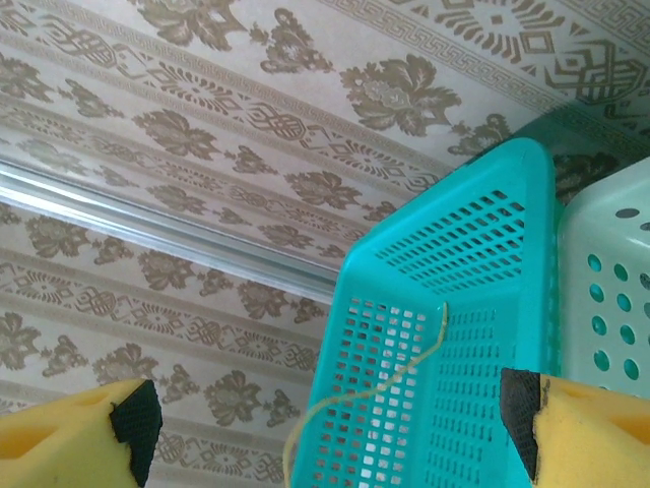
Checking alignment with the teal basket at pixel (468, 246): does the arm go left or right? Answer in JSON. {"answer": "right"}
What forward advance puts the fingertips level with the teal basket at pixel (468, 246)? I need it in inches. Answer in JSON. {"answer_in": 7.7}
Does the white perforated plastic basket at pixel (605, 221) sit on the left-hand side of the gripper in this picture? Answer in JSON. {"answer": false}
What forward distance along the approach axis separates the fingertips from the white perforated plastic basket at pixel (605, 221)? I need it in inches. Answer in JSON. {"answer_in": 3.7}
